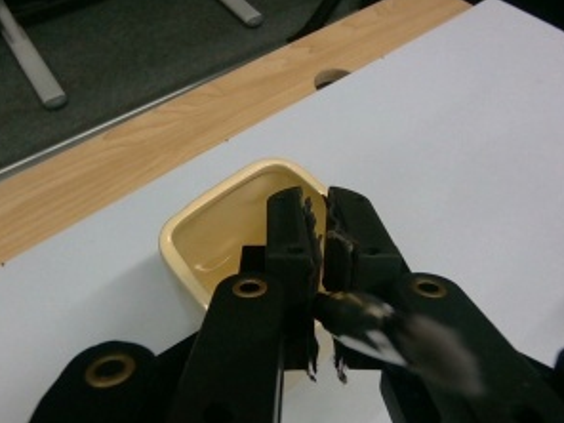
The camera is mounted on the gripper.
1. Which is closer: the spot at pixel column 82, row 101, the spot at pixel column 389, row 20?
spot at pixel column 389, row 20
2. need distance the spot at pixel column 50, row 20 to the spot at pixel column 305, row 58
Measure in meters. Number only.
1.433
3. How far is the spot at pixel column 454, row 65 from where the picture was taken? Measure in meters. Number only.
0.433
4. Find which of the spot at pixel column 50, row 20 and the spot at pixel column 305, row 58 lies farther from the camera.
spot at pixel column 50, row 20
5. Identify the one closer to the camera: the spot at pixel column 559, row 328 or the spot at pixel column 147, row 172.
spot at pixel column 559, row 328
